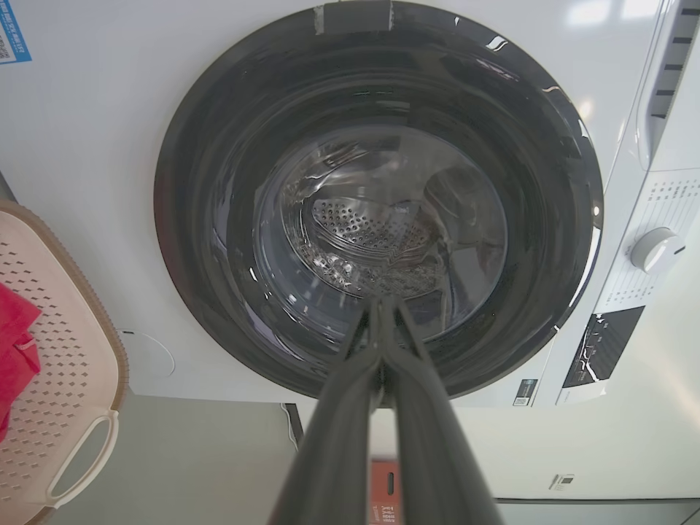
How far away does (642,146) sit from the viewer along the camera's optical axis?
318 millimetres

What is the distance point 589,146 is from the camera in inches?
11.51

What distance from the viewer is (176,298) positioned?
46.5cm

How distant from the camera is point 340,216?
1.391 ft

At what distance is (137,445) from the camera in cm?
61.9

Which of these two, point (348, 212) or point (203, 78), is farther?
point (348, 212)

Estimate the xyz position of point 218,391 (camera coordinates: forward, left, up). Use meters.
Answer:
(0.575, 0.203, -0.201)

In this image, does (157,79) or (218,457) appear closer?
(157,79)

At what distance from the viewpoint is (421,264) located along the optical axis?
17.47 inches

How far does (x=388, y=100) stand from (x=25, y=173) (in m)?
0.392

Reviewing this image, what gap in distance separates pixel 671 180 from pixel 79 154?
0.615 m

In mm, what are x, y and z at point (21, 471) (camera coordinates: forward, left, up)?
(381, 335, -213)

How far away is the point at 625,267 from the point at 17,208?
633mm

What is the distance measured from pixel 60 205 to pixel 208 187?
0.191 m

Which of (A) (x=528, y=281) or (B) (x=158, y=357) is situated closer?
(A) (x=528, y=281)

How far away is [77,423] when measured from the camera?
1.369 feet

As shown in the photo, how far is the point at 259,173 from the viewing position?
1.183 feet
